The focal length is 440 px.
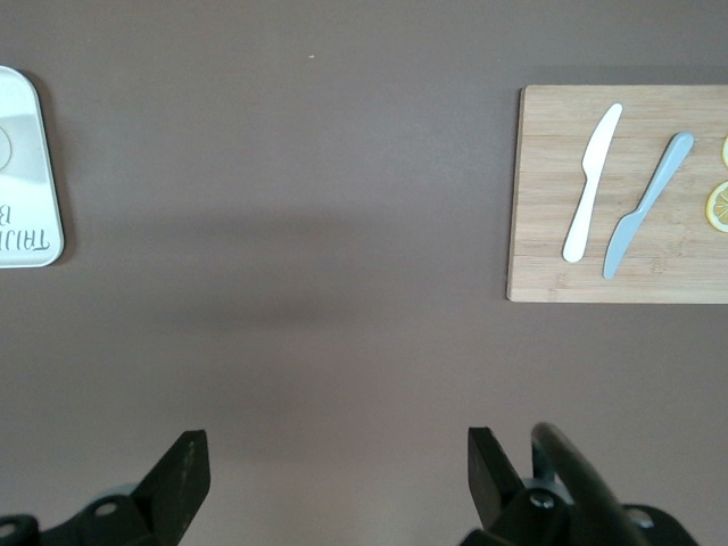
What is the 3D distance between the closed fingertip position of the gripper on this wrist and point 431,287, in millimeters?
375

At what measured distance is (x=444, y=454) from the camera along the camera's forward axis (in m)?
0.572

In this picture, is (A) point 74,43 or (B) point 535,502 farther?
(A) point 74,43

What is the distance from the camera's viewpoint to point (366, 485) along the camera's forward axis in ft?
1.916

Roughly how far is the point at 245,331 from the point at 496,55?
427 millimetres

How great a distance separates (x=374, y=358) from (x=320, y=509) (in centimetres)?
23.0

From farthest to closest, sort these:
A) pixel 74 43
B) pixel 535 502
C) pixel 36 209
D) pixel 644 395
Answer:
pixel 644 395 → pixel 36 209 → pixel 74 43 → pixel 535 502

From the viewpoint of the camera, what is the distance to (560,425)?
0.560 metres

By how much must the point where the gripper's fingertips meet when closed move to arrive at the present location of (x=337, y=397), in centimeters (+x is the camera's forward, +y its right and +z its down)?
(39.4, -2.6, 9.6)

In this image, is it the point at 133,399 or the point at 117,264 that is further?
the point at 133,399

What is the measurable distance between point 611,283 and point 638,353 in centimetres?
10.4

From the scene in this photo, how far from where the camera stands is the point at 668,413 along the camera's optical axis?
1.819ft

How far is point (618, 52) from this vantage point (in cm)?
46.8

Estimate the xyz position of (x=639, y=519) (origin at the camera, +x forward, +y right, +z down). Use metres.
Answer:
(0.094, 0.059, 0.053)

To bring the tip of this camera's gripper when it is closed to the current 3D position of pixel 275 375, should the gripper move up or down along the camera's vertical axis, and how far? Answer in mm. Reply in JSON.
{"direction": "down", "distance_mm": 67}

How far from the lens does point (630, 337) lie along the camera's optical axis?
1.752 ft

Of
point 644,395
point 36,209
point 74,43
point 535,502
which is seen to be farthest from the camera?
point 644,395

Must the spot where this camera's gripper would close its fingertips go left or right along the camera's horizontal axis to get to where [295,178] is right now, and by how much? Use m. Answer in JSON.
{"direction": "left", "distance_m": 0.071}

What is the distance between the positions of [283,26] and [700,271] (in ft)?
1.778

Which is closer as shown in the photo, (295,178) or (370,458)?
(295,178)

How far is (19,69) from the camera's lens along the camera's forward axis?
480 mm

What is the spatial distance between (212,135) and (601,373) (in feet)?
1.790

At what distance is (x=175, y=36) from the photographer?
47.1 centimetres

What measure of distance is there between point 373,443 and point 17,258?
1.610ft

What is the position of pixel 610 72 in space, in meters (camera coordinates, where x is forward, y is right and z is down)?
(0.472, 0.264, -0.219)

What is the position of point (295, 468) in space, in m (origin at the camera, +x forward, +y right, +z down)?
(0.580, -0.095, 0.256)

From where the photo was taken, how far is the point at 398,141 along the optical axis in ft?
1.612
